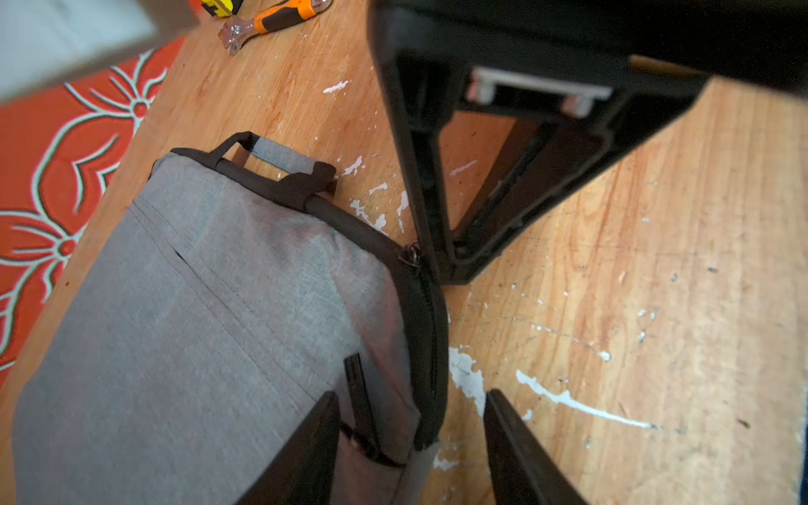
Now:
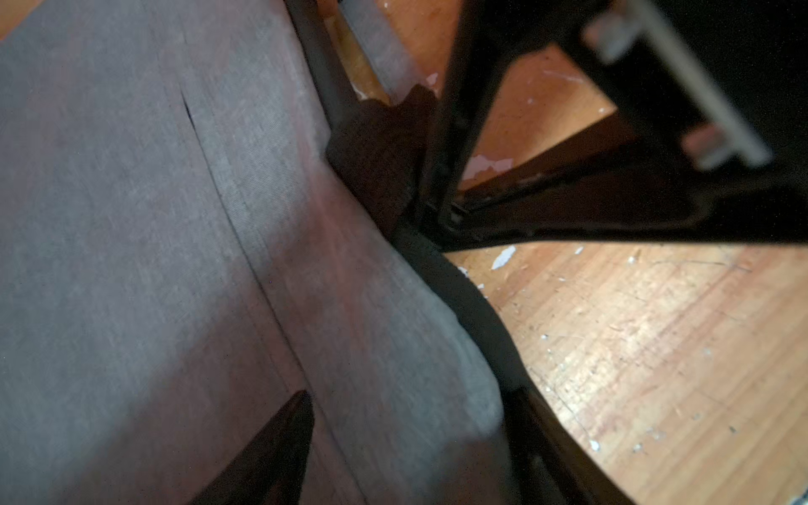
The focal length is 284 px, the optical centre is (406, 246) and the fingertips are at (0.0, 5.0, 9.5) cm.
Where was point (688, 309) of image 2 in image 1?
[610, 196]
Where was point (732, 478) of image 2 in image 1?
[743, 314]
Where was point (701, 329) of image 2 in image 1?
[630, 205]
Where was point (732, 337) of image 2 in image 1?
[658, 197]
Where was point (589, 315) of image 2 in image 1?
[538, 248]
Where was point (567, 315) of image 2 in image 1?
[522, 257]
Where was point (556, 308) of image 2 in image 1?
[512, 257]
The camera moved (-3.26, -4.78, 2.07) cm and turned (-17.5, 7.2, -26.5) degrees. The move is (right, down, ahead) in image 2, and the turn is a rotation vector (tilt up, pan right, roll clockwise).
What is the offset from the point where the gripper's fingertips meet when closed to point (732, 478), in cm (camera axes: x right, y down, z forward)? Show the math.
Same point in image 1: (743, 314)
Lens distortion: small
With the camera's turn undone = (743, 314) rotated by (17.5, -7.2, 26.5) degrees = (612, 334)
Parallax in y = 334 − 478 = -144 px
Pixels from centre = 334 − 246 = 88 px
Depth = (focal length × move down − pixels from centre × move ahead) / parallax = (284 × (-4.78) − 88 × 2.07) / (-144) = (-1357.52 − 182.16) / (-144) = -1539.68 / (-144) = 10.7 cm
Right of the camera ≈ 12.4 cm
Down from the camera ≈ 8.3 cm
From the fingertips = (right, down, depth) − fingertips = (12.4, 8.3, 10.7) − (0.0, 5.0, 9.5) = (12.4, 3.3, 1.2) cm
Between the fingers? no
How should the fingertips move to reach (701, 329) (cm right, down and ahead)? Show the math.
Same point in image 1: (630, 205)
Lens distortion: small
With the camera's turn undone = (630, 205) rotated by (17.5, -7.2, 26.5) degrees = (598, 217)
Parallax in y = 217 − 329 = -112 px
Pixels from centre = 217 − 246 = -29 px
Depth = (focal length × move down − pixels from centre × move ahead) / parallax = (284 × (-4.78) − (-29) × 2.07) / (-112) = (-1357.52 − (-60.03)) / (-112) = -1297.49 / (-112) = 11.6 cm
Right of the camera ≈ 12.1 cm
Down from the camera ≈ 3.2 cm
From the fingertips = (right, down, depth) − fingertips = (12.1, 3.2, 11.6) − (0.0, 5.0, 9.5) = (12.1, -1.8, 2.1) cm
Between the fingers? no
